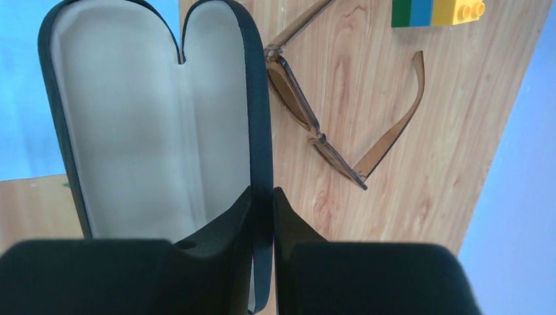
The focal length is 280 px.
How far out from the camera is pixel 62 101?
0.116 m

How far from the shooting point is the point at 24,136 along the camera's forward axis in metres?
0.154

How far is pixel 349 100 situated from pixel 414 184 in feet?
0.567

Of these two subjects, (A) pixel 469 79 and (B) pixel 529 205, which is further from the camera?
(B) pixel 529 205

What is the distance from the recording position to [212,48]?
0.126 metres

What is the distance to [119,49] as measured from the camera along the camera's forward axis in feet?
0.418

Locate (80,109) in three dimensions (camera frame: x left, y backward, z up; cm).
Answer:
(8.6, -12.4, 2.0)

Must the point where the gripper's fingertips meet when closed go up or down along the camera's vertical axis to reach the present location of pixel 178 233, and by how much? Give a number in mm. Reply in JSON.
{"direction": "down", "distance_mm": 28}

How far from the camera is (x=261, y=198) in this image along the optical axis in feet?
0.392

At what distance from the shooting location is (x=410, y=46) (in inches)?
10.86

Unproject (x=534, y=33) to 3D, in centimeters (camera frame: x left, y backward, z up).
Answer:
(-35.0, -37.9, 16.5)

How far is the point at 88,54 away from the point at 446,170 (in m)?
0.422

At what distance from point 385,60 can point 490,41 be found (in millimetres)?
178

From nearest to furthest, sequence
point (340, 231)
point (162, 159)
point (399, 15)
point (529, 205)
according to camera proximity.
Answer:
point (162, 159) < point (399, 15) < point (340, 231) < point (529, 205)

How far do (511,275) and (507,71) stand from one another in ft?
1.058

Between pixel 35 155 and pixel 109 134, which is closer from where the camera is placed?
pixel 109 134

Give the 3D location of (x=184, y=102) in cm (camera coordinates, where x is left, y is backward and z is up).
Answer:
(4.9, -15.1, 2.9)

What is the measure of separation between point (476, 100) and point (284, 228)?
1.292 feet

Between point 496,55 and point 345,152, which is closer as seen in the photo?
point 345,152

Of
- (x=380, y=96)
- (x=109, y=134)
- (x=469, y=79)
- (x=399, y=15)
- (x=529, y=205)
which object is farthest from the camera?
(x=529, y=205)

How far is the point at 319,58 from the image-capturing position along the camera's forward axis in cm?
23.0

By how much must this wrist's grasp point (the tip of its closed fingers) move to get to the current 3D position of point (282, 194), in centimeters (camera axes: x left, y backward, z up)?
(-0.9, 1.8, 0.2)

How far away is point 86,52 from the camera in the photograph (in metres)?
0.118

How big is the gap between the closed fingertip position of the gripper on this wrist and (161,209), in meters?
0.061

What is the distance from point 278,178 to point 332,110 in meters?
0.078

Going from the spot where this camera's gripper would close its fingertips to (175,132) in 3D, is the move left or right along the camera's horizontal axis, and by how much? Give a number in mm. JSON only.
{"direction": "left", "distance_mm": 49}

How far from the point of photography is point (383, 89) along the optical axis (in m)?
0.278
